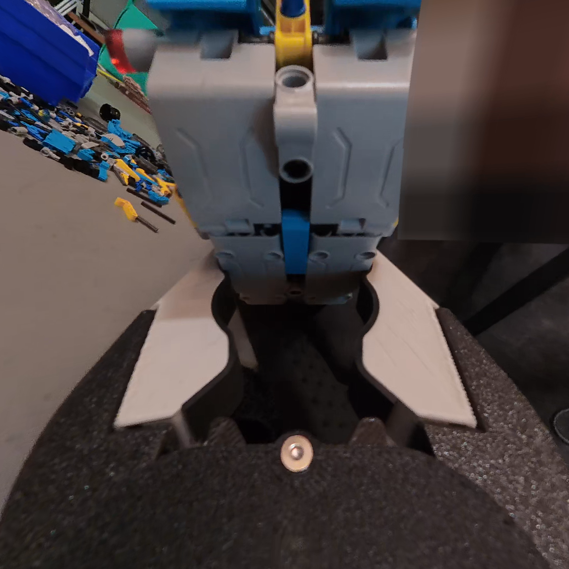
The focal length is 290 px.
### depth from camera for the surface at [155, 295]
257 mm

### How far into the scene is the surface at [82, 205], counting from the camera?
289 mm

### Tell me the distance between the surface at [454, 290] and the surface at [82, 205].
374 mm

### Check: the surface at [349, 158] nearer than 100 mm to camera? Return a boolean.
True

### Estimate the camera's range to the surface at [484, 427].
59 mm

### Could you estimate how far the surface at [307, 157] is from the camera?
61 mm

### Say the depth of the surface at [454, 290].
269 mm

